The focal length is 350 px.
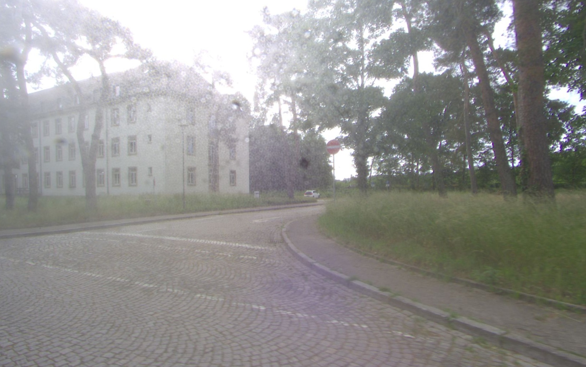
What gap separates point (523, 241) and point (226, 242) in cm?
735

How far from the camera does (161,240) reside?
10.5 meters

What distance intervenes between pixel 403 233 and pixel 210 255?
4513 mm

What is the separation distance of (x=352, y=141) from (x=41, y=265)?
14711mm

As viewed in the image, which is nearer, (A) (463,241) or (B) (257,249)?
(A) (463,241)

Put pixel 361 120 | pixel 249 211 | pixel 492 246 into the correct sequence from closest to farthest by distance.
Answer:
pixel 492 246, pixel 361 120, pixel 249 211

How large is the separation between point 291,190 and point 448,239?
31.9 m

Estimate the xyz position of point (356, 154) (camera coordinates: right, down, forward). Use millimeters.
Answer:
(3175, -1424, 17868)

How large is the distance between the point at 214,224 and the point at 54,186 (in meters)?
43.6

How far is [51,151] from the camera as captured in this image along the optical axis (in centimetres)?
4758

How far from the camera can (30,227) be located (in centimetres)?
1385

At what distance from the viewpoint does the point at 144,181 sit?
39.2 meters

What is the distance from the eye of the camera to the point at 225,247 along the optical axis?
952 centimetres

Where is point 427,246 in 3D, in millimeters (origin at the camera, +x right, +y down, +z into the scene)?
(2713, 1216, 7169)

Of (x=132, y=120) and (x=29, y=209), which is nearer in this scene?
(x=29, y=209)

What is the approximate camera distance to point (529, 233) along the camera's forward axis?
6.14m

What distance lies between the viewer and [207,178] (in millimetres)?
44061

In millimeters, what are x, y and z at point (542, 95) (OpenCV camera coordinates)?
(6359, -2153, 9337)

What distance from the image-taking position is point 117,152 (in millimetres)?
41468

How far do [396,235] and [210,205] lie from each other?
1855cm

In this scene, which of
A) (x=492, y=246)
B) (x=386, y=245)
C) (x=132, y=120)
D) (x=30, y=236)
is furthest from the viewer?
(x=132, y=120)

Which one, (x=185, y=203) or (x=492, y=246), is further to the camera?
(x=185, y=203)

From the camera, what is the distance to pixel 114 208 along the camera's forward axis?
60.7 ft
